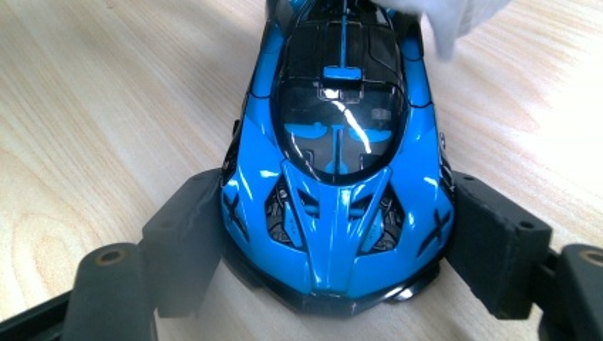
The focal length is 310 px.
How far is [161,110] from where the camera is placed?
133 mm

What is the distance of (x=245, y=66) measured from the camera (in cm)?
14.6

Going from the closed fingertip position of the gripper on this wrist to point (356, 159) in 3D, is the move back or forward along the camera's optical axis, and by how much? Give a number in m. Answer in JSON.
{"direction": "back", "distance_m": 0.021}

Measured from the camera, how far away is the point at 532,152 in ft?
0.394

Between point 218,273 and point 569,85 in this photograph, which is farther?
point 569,85

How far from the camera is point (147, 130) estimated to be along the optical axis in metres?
0.128

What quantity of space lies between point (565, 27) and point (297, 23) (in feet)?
0.479

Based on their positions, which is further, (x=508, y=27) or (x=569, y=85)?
(x=508, y=27)

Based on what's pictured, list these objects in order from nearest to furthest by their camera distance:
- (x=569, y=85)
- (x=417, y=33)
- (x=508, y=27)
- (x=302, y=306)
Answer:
(x=302, y=306), (x=417, y=33), (x=569, y=85), (x=508, y=27)

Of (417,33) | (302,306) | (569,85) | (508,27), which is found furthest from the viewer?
(508,27)

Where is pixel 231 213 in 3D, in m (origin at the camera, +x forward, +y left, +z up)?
(0.084, 0.019, -0.012)

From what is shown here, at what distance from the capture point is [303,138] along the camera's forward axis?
0.095 m

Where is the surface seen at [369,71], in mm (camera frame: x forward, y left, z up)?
(97, -21, 31)

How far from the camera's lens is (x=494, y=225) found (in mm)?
65

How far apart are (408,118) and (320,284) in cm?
5.8

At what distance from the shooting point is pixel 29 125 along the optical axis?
0.130 meters

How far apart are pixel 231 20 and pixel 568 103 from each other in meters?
0.164

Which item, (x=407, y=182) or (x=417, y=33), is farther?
(x=417, y=33)

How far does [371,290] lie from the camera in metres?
0.081

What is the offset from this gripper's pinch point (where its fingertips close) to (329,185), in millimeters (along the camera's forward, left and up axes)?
(-24, 1, 2)

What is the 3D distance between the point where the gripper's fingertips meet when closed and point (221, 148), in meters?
0.044

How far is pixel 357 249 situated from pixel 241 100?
8.5 cm

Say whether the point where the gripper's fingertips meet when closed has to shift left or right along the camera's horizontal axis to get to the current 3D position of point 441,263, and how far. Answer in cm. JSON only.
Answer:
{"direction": "right", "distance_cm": 3.6}

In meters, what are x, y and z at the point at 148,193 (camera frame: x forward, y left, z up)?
(0.113, 0.056, -0.009)

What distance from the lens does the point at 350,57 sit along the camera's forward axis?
3.89 inches

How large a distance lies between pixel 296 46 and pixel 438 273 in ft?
0.287

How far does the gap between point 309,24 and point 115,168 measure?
3.56 inches
